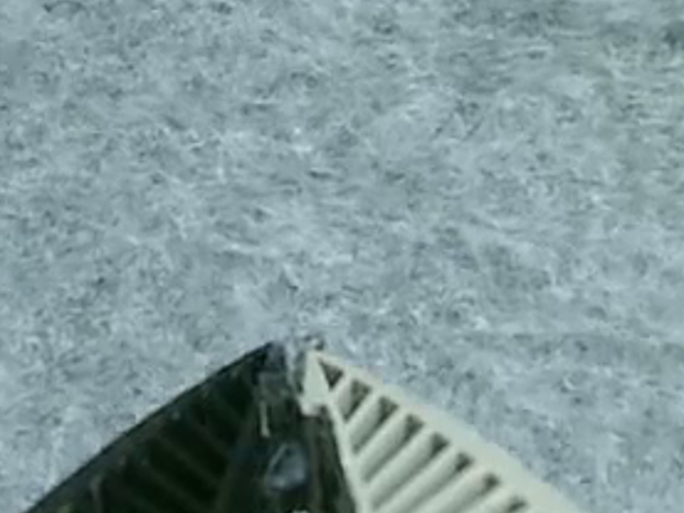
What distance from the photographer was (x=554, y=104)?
0.165 meters

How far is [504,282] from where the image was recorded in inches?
6.53

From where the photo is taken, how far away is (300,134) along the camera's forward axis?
16.6 centimetres

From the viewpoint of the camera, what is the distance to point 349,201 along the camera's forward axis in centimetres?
16.6

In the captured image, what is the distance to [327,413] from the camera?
0.119 m

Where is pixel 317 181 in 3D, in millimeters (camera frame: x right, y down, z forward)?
(-4, -11, 166)

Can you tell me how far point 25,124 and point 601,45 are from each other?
0.285ft

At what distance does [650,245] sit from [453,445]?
0.070 metres

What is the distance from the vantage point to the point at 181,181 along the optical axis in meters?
0.167

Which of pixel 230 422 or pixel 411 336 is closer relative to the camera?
pixel 230 422

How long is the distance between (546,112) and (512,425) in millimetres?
47

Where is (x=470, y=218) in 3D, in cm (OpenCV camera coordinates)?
(1.9, -0.6, 16.6)

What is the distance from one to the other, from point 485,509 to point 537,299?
7.0 centimetres

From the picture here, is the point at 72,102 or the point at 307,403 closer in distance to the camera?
the point at 307,403

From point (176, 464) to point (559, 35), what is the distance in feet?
0.301

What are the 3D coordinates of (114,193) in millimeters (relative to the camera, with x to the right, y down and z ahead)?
(-34, -9, 167)

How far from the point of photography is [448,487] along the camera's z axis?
0.103 m

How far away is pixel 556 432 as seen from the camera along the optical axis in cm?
16.6

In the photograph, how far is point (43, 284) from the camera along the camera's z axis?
0.168m

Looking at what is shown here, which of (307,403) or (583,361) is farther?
(583,361)

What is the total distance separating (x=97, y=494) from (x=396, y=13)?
0.092m
